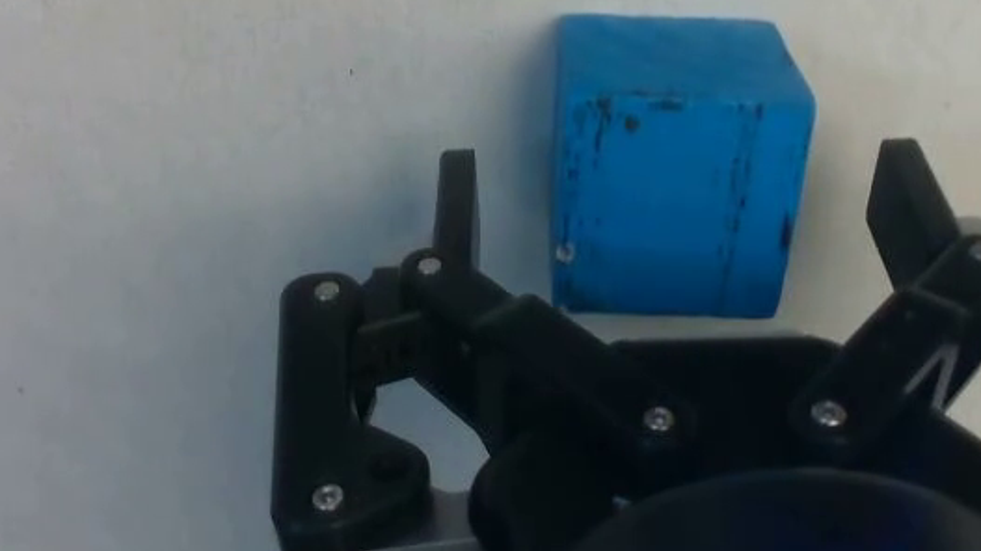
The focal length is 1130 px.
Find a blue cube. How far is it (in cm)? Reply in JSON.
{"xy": [687, 116], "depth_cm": 21.8}
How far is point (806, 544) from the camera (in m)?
0.114
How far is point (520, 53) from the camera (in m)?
0.262
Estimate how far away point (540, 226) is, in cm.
28.6
